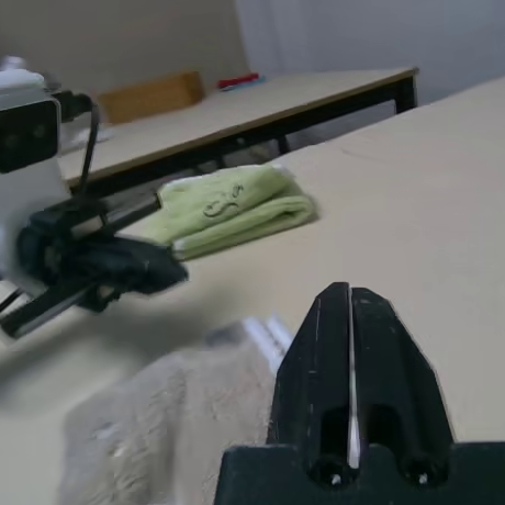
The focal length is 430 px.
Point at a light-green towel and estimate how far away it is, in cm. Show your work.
Position in the image: (231, 208)
Endpoints: (144, 231), (298, 186)
Size in pixels = sqrt((298 - 144)^2 + (231 - 186)^2) = 160 px
Real size ≈ 17.5 cm
Depth = focal length * real size / size in pixels = 430 * 17.5 / 160 = 47.0 cm
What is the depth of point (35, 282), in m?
0.271
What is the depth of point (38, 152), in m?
0.250
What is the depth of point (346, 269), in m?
0.355
